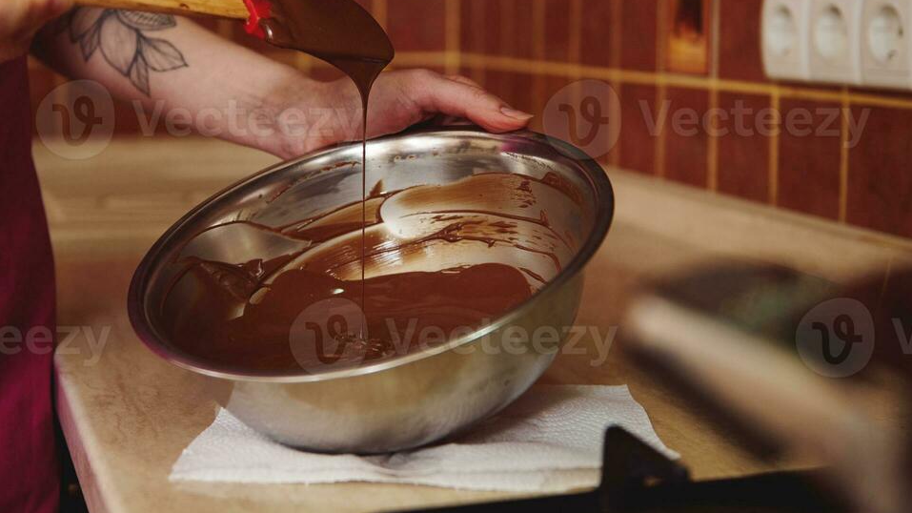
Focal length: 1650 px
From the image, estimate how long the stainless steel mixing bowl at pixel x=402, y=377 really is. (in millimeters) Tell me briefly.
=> Looks like 218 mm.
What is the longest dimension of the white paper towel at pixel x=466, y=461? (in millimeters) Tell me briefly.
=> Estimated 227 mm.
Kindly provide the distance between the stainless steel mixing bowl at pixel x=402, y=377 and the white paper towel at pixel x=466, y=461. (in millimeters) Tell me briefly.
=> Looks like 67 mm.
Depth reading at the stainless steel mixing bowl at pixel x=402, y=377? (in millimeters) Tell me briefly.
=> Around 723 mm.
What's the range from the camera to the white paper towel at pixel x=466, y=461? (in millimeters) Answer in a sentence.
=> It's about 763 mm away.
